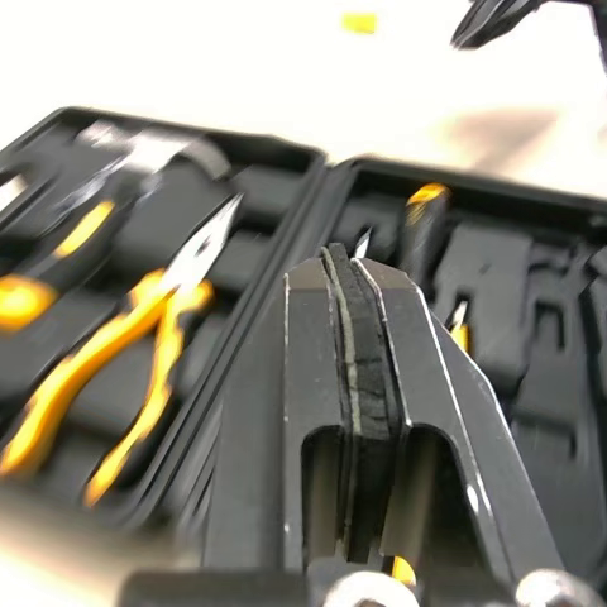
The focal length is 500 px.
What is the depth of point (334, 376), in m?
0.06
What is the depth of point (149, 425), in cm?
19.0
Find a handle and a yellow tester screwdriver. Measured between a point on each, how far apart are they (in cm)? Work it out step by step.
Handle: pixel (129, 452), depth ~ 18.3 cm
Yellow tester screwdriver: pixel (166, 296), depth ~ 22.8 cm
Gap in the image plane ~ 5.8 cm
Depth gap = 22.8 - 18.3 = 4.5 cm
Straight-line distance = sqrt(gap in the image plane**2 + depth gap**2) = sqrt(5.8**2 + 4.5**2) = 7.3 cm
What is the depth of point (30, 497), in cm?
18.1
